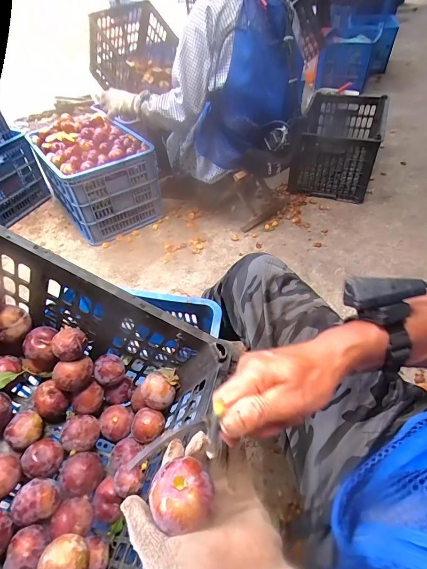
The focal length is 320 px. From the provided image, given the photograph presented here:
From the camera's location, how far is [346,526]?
1.080 ft

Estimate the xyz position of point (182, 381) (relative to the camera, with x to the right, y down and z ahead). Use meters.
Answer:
(-0.054, 0.170, 0.551)

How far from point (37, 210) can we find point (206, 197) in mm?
831

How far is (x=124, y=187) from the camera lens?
4.138ft

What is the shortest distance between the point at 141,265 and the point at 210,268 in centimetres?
28.1

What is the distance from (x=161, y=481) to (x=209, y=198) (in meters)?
1.405

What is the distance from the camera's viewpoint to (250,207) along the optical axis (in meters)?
1.469

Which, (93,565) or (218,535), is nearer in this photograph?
(218,535)

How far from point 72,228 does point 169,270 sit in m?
0.547

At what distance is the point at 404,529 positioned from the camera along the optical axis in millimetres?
231

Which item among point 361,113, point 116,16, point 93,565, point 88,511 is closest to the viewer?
point 93,565

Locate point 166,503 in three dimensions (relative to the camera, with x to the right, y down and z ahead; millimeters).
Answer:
(-39, 184, 265)

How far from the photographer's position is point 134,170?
4.059ft

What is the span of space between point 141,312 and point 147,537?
0.269 m

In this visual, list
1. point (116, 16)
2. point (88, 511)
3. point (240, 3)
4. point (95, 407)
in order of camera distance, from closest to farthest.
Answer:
1. point (88, 511)
2. point (95, 407)
3. point (240, 3)
4. point (116, 16)

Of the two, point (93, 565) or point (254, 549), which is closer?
point (254, 549)

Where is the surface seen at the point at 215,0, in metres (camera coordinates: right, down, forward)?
(0.004, -0.721, 0.800)

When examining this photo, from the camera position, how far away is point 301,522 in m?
0.422

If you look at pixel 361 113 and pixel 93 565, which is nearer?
pixel 93 565

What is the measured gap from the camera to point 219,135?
44.16 inches

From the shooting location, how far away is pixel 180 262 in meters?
1.239

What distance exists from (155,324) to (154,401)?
0.160 metres

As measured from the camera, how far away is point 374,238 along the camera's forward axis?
126.5 cm
